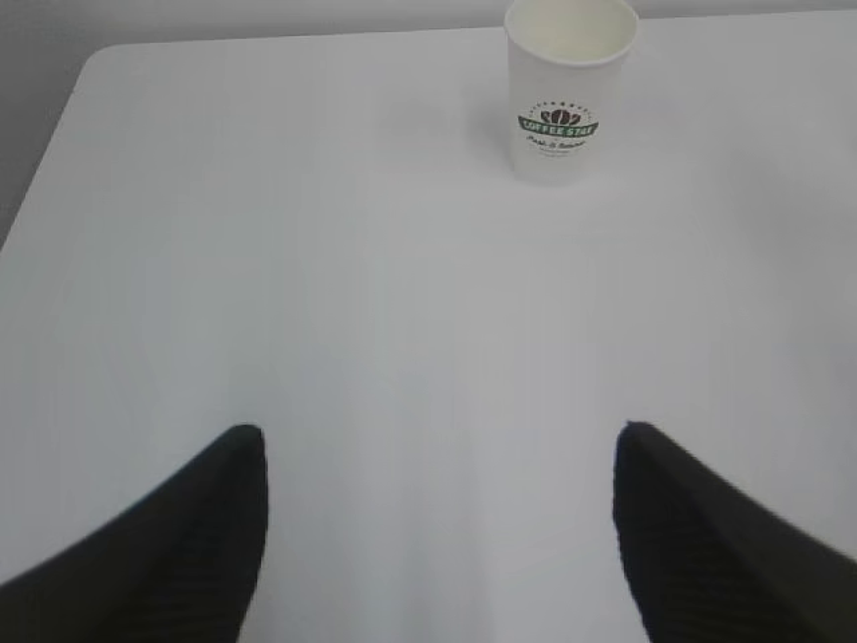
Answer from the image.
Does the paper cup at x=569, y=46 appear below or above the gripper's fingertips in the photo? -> Above
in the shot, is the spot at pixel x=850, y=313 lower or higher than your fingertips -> Higher
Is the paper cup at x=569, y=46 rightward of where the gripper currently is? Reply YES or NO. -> YES
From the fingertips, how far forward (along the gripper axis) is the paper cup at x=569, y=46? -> About 40.5 cm
